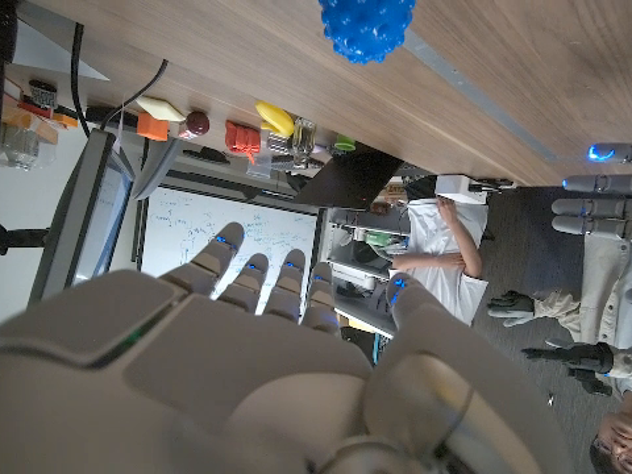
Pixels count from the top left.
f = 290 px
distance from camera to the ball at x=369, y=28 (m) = 0.2
